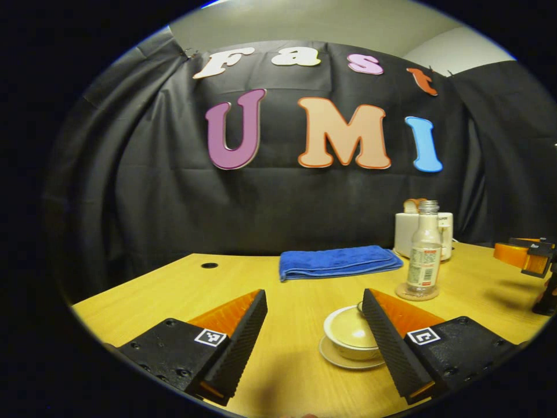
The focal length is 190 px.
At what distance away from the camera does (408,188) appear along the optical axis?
55.7 centimetres

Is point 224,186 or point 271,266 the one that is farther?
point 224,186

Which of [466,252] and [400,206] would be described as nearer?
[466,252]

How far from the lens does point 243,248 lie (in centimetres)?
63.0

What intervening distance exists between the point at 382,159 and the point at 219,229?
642mm

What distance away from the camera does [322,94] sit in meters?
0.58

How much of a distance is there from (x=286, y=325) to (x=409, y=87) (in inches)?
42.71

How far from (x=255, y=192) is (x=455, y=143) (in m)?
0.88

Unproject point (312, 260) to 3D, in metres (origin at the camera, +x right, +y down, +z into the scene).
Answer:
(0.090, 0.160, 0.484)

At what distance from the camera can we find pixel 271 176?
60.7cm

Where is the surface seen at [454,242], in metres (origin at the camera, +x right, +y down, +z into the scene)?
(0.698, 0.157, 0.487)

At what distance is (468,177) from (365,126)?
0.51 metres

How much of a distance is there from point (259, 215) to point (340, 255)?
29.9 centimetres

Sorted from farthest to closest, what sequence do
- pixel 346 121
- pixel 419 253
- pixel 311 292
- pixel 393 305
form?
1. pixel 346 121
2. pixel 311 292
3. pixel 419 253
4. pixel 393 305

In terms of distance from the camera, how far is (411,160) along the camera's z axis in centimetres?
55.2

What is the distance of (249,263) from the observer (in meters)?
0.54

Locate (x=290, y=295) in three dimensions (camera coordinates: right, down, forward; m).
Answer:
(0.016, 0.185, 0.318)

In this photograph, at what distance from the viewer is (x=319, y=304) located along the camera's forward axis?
270mm

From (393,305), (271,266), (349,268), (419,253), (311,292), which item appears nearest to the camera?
(393,305)

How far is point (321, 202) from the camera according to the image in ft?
1.95

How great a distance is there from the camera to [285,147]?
0.60 m

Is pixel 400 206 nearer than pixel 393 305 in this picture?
No

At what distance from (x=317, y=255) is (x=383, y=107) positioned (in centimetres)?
69.9
